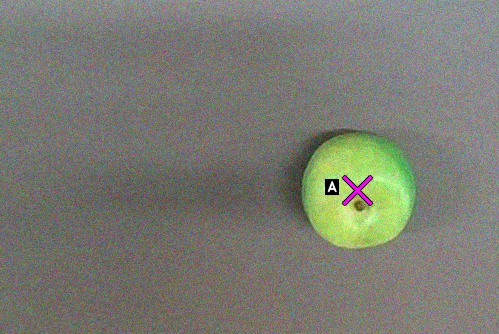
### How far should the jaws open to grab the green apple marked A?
Around 7.9 centimeters, I'd say.

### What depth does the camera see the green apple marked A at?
The camera is 43.3 centimeters from the green apple marked A.

